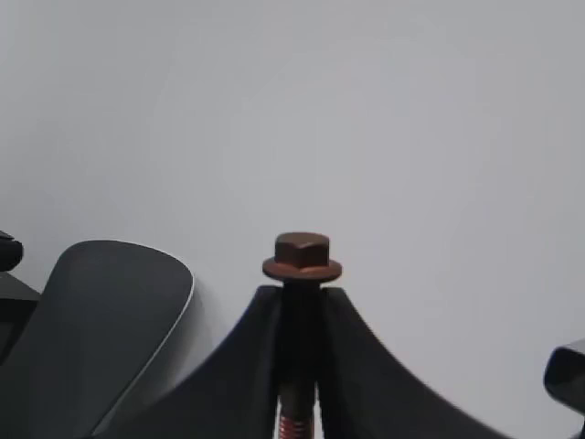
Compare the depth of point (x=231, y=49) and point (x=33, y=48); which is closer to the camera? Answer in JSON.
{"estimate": "point (x=231, y=49)"}
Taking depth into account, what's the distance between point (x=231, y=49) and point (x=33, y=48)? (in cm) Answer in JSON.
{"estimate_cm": 79.6}
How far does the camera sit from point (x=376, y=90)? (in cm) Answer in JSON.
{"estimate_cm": 85.2}
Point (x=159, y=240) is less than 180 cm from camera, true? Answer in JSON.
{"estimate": true}
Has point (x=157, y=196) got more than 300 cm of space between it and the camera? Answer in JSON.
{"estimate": false}
